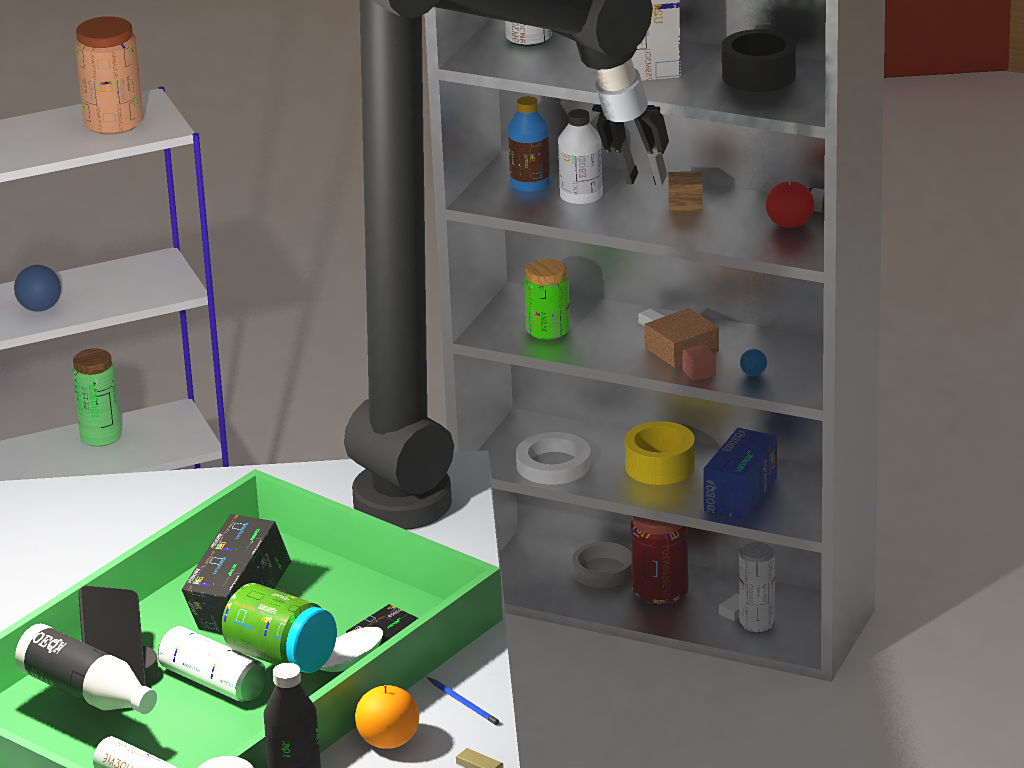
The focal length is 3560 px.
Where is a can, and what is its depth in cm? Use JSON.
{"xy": [212, 664], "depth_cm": 419.8}
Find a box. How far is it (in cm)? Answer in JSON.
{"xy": [234, 567], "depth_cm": 430.1}
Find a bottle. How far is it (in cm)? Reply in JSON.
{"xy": [291, 722], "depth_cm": 394.1}
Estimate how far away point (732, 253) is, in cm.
499.6
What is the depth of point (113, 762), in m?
4.05
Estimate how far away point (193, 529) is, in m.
4.45
